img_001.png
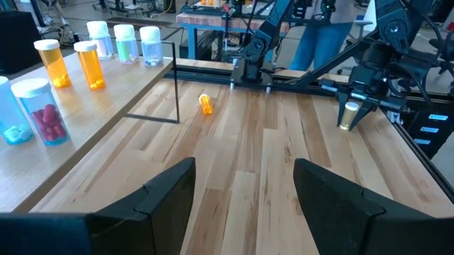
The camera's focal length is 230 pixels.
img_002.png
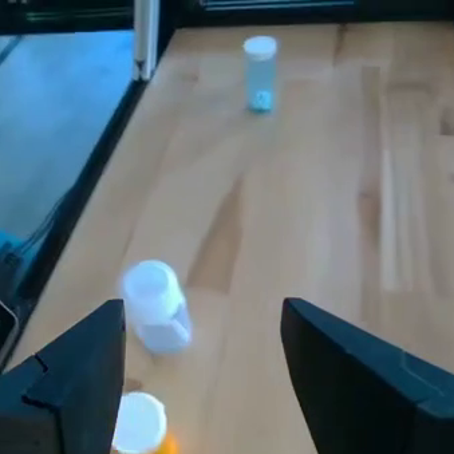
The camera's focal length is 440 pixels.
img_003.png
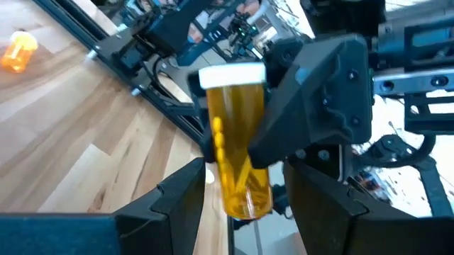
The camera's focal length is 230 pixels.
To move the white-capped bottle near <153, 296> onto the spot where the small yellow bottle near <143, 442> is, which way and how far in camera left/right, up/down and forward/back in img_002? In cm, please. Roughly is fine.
0 cm left / 6 cm down / 5 cm back

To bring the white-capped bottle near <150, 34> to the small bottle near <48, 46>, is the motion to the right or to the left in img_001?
Left

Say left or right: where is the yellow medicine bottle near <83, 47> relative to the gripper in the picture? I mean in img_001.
Left

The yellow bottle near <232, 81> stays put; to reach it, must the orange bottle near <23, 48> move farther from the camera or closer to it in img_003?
Closer

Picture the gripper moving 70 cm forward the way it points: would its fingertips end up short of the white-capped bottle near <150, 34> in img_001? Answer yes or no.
No

